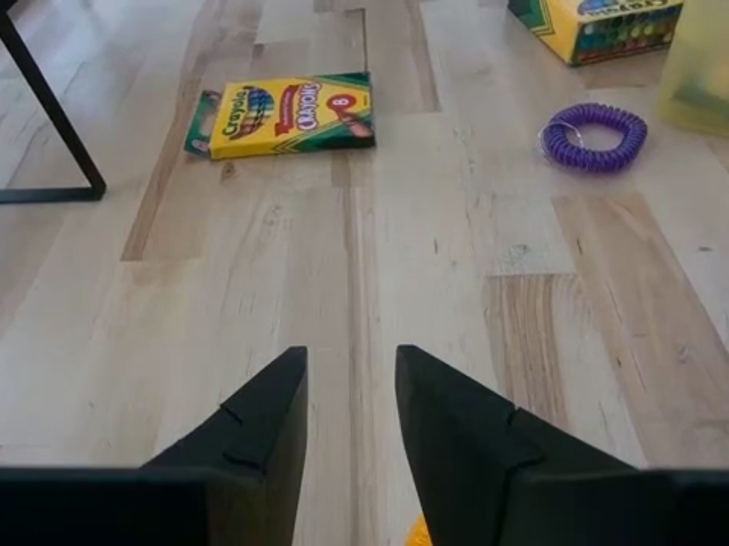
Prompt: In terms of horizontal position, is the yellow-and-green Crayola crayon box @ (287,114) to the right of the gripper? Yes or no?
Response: No

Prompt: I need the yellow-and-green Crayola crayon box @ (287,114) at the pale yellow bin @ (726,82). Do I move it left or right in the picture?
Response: Right

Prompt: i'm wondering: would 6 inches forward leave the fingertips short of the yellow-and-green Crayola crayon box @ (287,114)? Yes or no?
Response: Yes

